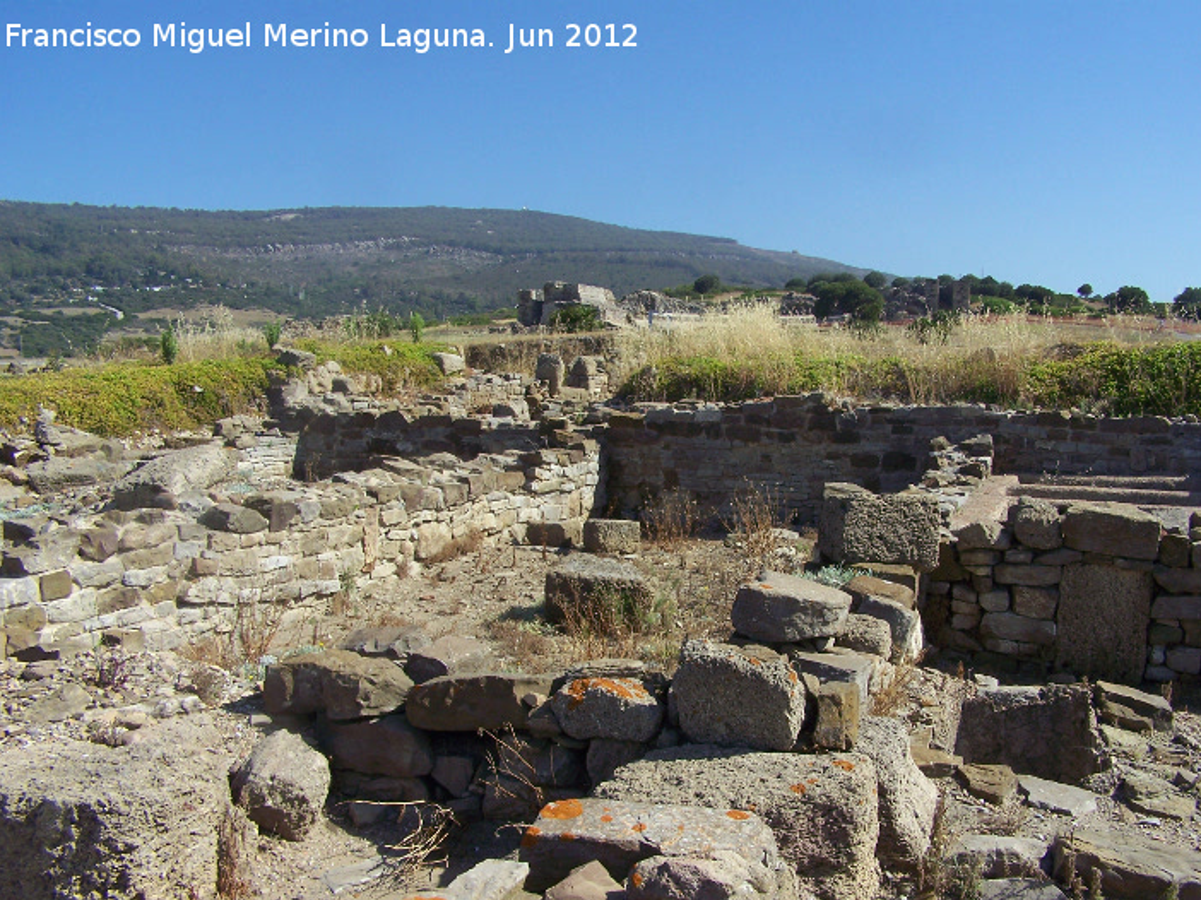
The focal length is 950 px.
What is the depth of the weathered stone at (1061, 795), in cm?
467.2
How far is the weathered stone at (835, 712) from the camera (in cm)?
405.1
